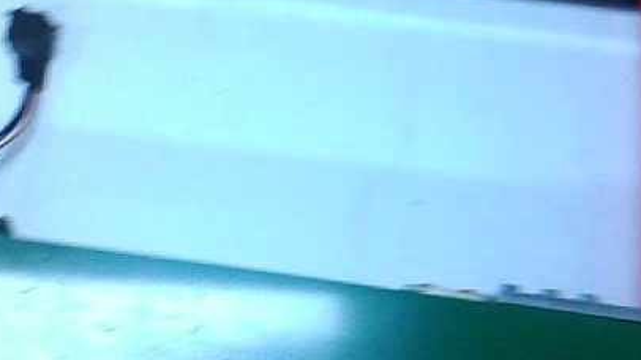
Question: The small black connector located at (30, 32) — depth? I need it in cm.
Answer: roughly 38.3cm

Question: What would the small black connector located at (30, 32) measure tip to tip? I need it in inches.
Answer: roughly 1.3in

